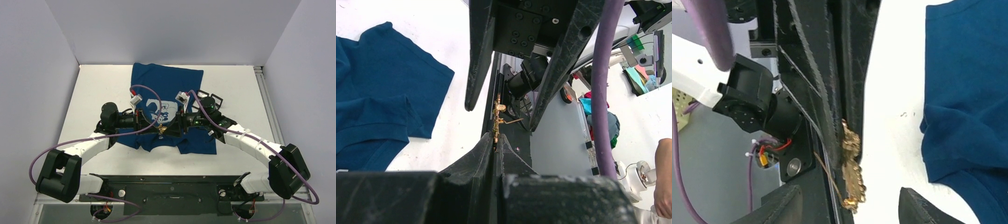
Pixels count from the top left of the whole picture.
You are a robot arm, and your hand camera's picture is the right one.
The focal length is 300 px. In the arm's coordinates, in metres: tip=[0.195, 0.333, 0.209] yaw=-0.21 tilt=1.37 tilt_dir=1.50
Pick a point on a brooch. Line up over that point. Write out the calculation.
Brooch: at (850, 167)
Where the gripper would land: (849, 192)
Offset right in the image: about 0.006 m
Offset up in the image: about 0.009 m
Image right, in the arm's axes = (cos(yaw), sin(yaw)) = (cos(-0.21), sin(-0.21)) = (0.978, -0.208)
Image up, in the arm's axes = (-sin(yaw), cos(yaw)) = (0.208, 0.978)
Move = offset right * image right + offset up * image up = 0.006 * (0.978, -0.208) + 0.009 * (0.208, 0.978) = (0.008, 0.008) m
Target = tip + move = (0.195, 0.333) + (0.008, 0.008) = (0.203, 0.341) m
Distance to move = sqrt(0.008^2 + 0.008^2) = 0.011 m
Lined up already (within 0.02 m)? 0.011 < 0.02, so yes
